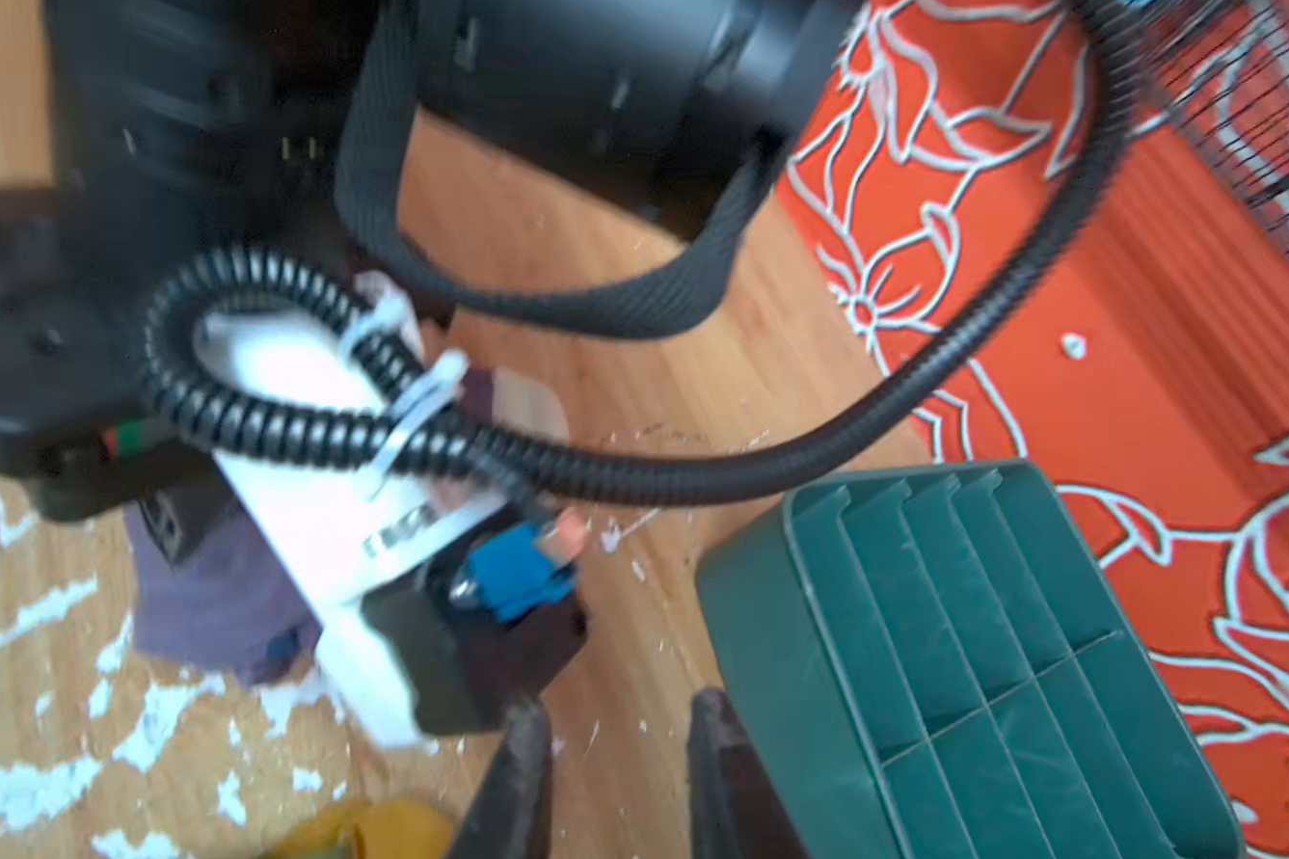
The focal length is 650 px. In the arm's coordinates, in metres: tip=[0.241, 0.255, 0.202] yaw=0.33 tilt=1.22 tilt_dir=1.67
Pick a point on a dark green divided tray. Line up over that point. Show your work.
Dark green divided tray: pixel (1003, 795)
Going straight down, the gripper lands at: (328, 839)
Offset right in the image ≈ 0.305 m
Offset up in the image ≈ 0.026 m
Image right, in the arm's axes = (cos(yaw), sin(yaw)) = (cos(0.33), sin(0.33)) = (0.946, 0.324)
Image up, in the arm's axes = (-sin(yaw), cos(yaw)) = (-0.324, 0.946)
Move = offset right · image right + offset up · image up = 0.305 · (0.946, 0.324) + 0.026 · (-0.324, 0.946) = (0.280, 0.123) m
Goal = tip + move = (0.241, 0.255) + (0.280, 0.123) = (0.521, 0.378) m
Distance to move = √(0.280² + 0.123²) = 0.306 m
Already lined up (within 0.02 m)? 0.306 ≥ 0.02, so no
